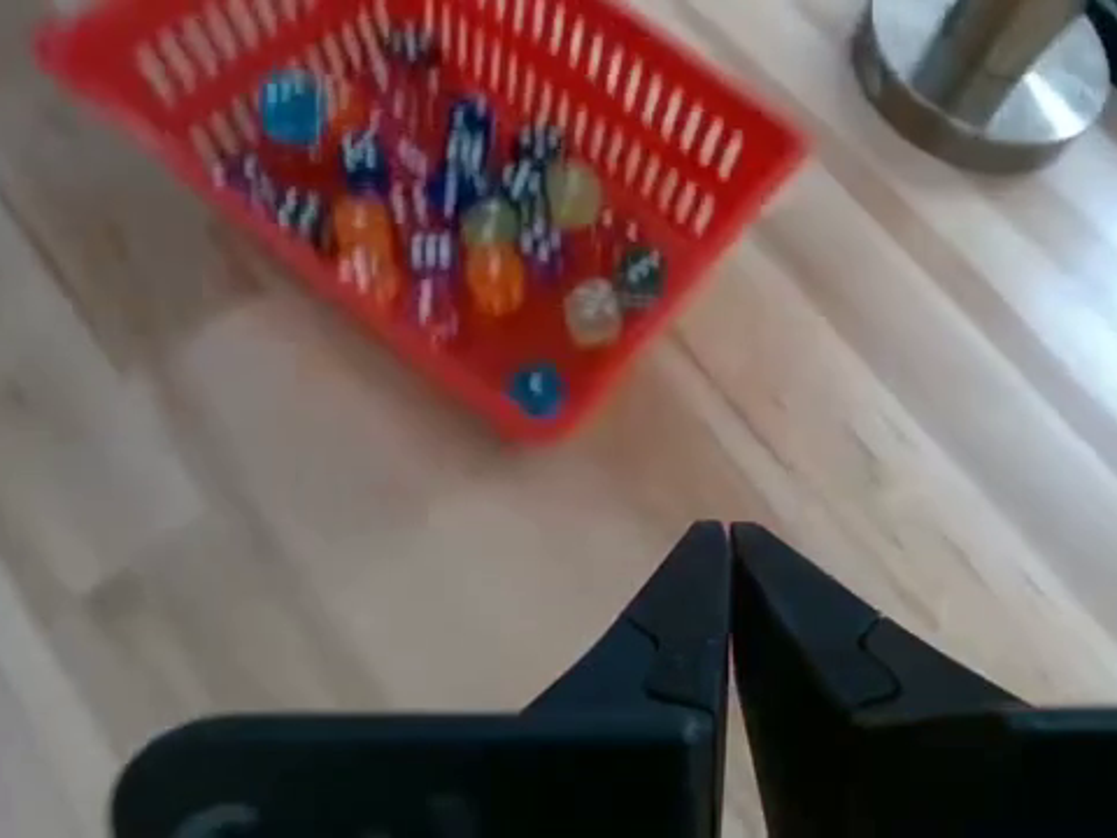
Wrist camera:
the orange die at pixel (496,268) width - 1.7 cm.
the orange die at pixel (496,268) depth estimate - 21.9 cm.
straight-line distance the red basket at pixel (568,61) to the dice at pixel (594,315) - 7.7 cm.
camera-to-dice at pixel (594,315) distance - 21.9 cm.
